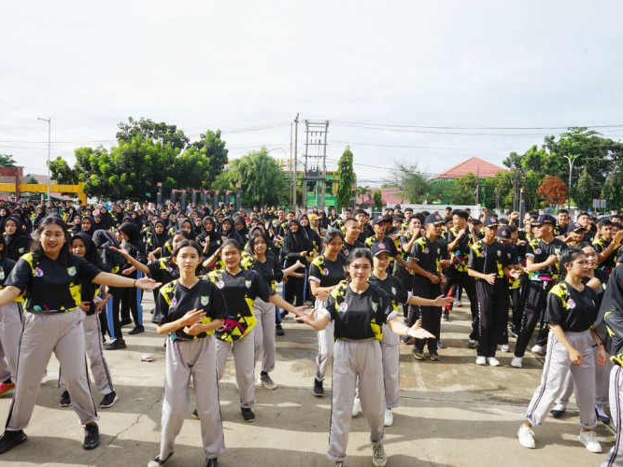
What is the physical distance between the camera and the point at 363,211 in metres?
7.93

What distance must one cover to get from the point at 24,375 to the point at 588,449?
4.78 meters

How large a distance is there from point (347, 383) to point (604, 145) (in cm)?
5549

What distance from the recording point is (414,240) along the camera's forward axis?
22.0 ft

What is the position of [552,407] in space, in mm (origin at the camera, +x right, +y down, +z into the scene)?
(2233, 1614, 4044)

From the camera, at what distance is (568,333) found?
12.6 ft

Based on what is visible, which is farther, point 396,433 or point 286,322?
point 286,322

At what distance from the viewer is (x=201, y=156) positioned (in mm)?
38022

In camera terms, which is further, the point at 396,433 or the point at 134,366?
the point at 134,366

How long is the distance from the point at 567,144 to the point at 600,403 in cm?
5192

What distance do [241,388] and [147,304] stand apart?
566 cm

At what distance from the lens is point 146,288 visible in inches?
149

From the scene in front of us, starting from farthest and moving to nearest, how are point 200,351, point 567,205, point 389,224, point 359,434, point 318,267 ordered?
point 567,205 → point 389,224 → point 318,267 → point 359,434 → point 200,351

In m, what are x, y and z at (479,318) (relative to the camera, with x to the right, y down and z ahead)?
(2.26, 1.14, 5.88)

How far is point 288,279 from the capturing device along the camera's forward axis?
8326 mm

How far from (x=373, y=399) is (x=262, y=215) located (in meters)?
17.3

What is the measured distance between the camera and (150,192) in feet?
116

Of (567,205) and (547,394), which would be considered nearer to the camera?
(547,394)

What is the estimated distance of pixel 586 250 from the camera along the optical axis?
4506 mm

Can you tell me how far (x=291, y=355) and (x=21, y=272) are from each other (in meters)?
3.59

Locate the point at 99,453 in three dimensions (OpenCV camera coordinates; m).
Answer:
(-1.75, 1.81, 3.64)

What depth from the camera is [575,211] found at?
96.8ft

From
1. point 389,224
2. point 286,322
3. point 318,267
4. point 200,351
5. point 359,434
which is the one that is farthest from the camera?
point 286,322
